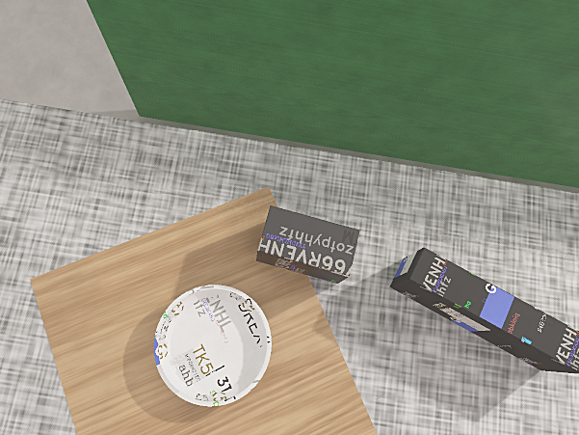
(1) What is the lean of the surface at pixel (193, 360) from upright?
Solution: 90°
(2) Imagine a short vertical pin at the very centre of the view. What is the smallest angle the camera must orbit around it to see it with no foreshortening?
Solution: 75°
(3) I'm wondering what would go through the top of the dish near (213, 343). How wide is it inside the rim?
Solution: 101 mm
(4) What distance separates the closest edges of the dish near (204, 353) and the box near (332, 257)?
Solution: 36 mm
